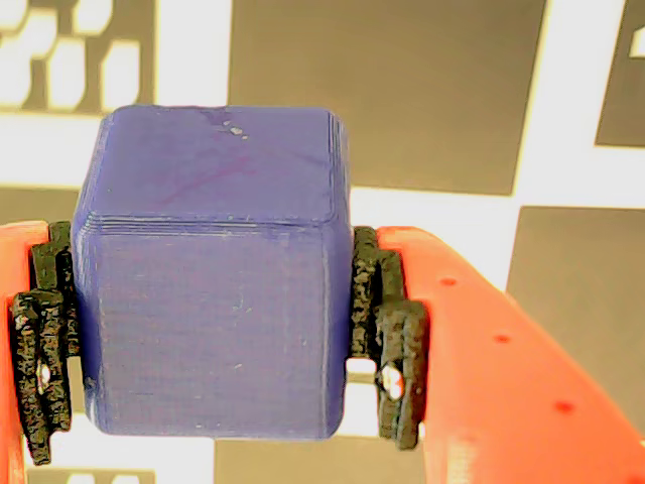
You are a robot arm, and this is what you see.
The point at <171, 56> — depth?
approximately 0.176 m

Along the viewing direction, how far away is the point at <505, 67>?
approximately 0.180 m

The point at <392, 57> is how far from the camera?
approximately 0.178 m

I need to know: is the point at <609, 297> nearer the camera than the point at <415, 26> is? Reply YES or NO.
NO

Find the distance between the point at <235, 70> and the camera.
approximately 0.178 m

